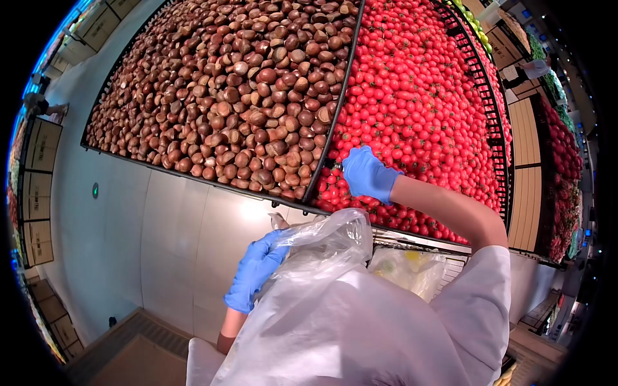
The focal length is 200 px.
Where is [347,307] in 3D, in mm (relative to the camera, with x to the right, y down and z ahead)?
(55, 152, 241)

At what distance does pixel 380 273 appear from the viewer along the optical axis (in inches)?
28.06

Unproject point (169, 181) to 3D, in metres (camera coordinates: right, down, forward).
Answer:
(-1.063, -0.125, 1.250)

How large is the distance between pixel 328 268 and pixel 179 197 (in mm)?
1357

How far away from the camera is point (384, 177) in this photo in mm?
300

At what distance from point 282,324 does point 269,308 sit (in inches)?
1.95

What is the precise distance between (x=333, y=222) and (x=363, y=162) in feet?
0.408

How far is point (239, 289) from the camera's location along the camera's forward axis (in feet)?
0.918

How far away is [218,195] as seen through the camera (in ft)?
4.482

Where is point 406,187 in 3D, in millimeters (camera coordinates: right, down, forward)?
(150, -15, 274)

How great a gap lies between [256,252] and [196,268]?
4.373 feet

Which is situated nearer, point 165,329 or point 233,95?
point 233,95

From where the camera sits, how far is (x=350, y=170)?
37.4cm

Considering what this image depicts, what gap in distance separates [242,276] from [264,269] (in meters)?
0.040

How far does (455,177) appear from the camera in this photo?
396 mm

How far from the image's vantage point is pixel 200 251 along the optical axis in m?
1.291

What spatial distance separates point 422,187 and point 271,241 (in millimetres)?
254

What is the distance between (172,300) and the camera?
1.174m

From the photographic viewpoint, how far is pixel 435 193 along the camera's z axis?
0.820ft
